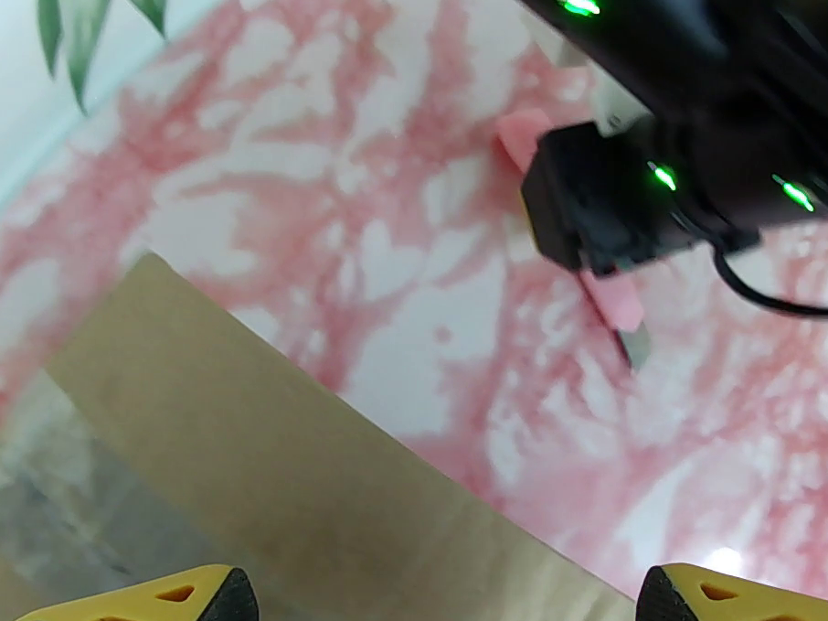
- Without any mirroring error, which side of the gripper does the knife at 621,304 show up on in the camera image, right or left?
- right
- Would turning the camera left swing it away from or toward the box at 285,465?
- toward
